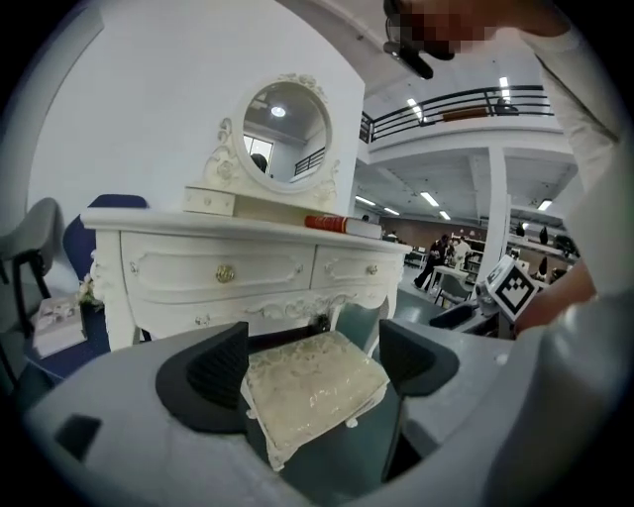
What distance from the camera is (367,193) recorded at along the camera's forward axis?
5312 millimetres

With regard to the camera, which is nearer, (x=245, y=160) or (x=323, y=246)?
(x=323, y=246)

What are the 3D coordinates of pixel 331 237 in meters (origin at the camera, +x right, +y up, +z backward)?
(0.035, 0.031, -0.350)

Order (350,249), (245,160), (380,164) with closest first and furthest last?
(350,249)
(245,160)
(380,164)

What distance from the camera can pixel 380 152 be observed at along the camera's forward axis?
2748 millimetres

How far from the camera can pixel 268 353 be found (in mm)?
354

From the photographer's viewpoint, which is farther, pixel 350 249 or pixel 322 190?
pixel 322 190

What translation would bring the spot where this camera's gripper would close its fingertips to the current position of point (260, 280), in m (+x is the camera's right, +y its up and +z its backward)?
(-0.124, -0.009, -0.181)

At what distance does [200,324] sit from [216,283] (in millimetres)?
91

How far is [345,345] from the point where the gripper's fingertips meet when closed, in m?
0.415

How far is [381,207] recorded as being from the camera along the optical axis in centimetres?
578.1

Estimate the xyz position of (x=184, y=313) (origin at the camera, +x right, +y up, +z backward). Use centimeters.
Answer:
(-23.4, -11.2, -20.2)

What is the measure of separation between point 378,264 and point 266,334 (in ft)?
2.478

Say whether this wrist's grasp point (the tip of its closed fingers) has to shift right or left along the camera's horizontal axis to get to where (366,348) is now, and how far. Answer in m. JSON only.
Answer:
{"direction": "right", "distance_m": 0.261}

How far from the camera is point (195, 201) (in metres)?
0.392

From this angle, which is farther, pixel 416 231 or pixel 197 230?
pixel 416 231

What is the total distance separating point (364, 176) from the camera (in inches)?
158.27

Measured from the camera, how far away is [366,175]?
12.833ft

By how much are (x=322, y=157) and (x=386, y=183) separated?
4.301 m

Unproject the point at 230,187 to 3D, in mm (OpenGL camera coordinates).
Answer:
(-350, 255, -531)

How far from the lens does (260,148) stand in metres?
0.570

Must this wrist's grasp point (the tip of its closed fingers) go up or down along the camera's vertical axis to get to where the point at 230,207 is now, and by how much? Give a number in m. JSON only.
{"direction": "up", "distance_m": 0.202}

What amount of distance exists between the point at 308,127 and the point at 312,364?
1010mm

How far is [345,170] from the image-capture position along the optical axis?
2.747 ft

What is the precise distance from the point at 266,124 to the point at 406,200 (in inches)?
230.67

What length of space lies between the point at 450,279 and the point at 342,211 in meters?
2.056

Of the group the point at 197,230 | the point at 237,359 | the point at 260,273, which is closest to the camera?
the point at 237,359
